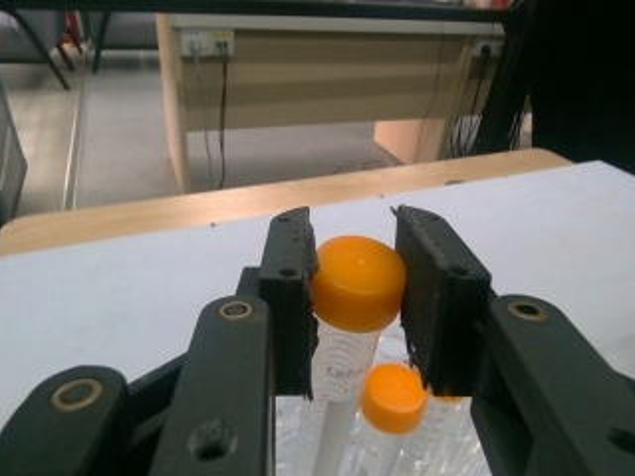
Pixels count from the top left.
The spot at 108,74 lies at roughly eleven feet from the camera.
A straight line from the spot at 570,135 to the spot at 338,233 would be four feet long.
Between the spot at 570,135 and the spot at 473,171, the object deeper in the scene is the spot at 570,135.
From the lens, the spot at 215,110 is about five feet away.
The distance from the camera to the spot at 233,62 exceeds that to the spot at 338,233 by three feet.
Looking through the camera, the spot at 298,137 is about eight feet away.
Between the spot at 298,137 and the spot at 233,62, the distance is three feet.
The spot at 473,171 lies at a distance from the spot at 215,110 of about four feet.
